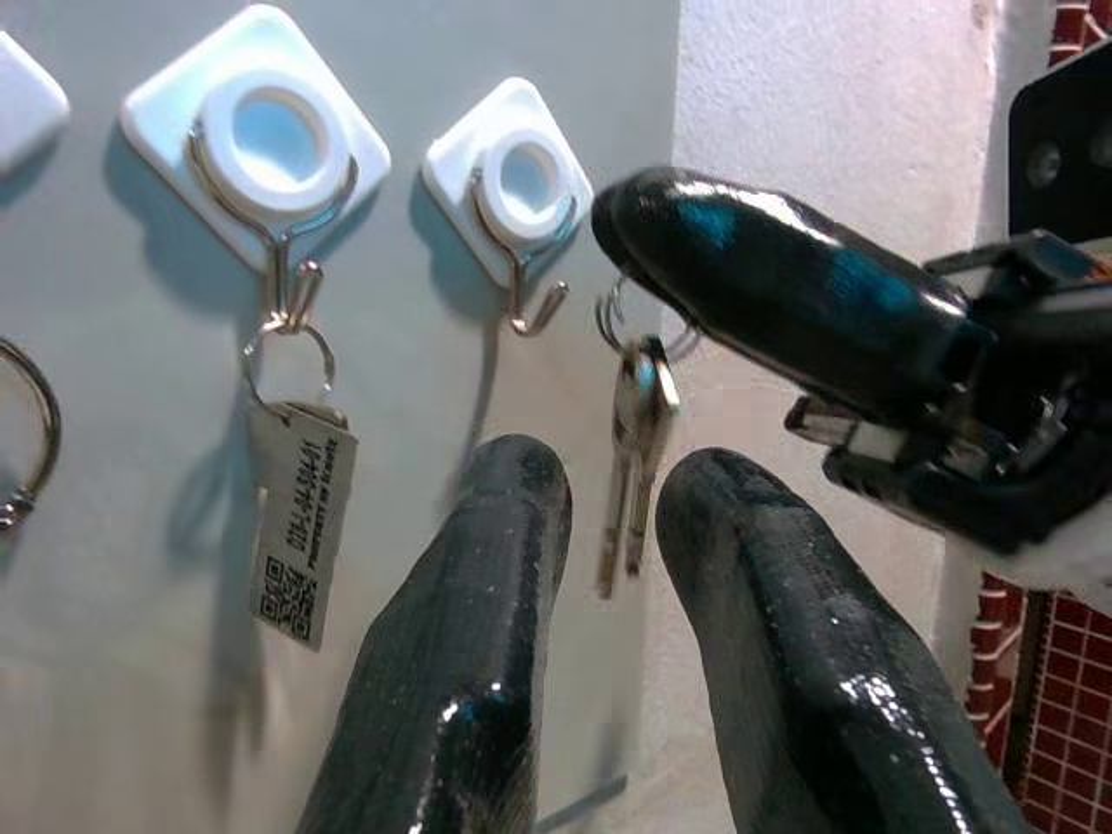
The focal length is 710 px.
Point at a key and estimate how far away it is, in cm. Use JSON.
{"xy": [303, 443], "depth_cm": 15.2}
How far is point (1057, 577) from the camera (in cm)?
14.2
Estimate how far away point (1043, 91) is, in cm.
16.2
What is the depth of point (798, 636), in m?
0.063
